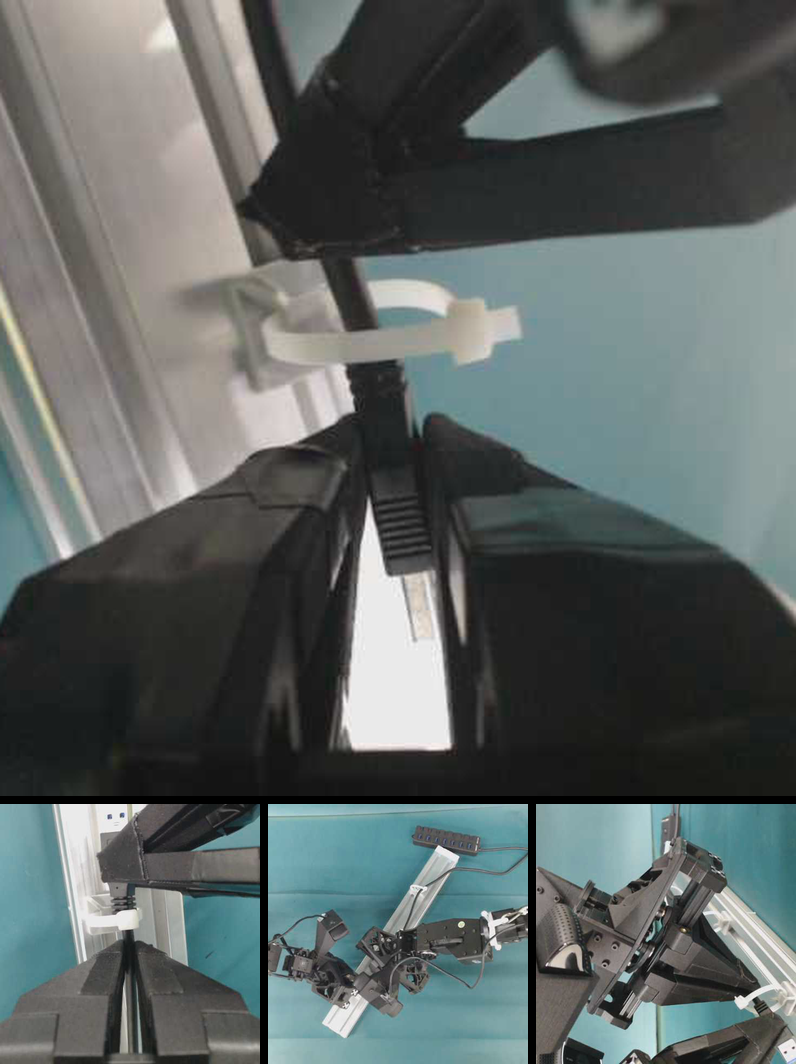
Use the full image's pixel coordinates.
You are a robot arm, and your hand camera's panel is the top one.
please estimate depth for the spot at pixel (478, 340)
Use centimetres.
~14.9 cm.
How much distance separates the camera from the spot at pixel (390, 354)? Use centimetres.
~16.0 cm.
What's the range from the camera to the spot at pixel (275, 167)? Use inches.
~5.7 in.
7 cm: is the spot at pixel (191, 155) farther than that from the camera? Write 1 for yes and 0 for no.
1
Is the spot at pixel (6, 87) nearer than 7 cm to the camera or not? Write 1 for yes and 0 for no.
0
